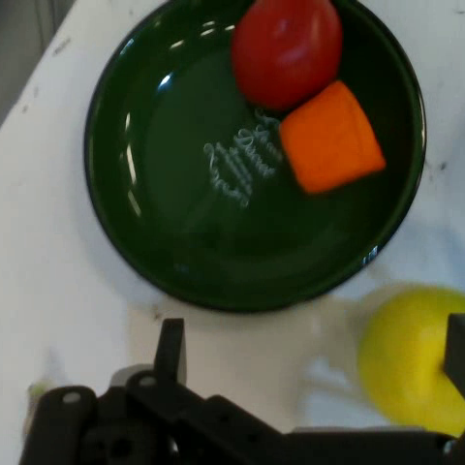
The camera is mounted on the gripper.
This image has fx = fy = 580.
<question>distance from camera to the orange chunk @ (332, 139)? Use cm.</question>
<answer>It's 34.8 cm away.</answer>
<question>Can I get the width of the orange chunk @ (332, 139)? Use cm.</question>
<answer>It measures about 5.1 cm.</answer>
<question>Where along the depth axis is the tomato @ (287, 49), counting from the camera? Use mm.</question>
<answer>Looks like 347 mm.</answer>
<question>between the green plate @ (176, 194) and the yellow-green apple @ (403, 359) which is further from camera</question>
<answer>The green plate is further away.</answer>
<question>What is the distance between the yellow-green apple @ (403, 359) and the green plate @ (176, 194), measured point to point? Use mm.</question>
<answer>I get 192 mm.</answer>
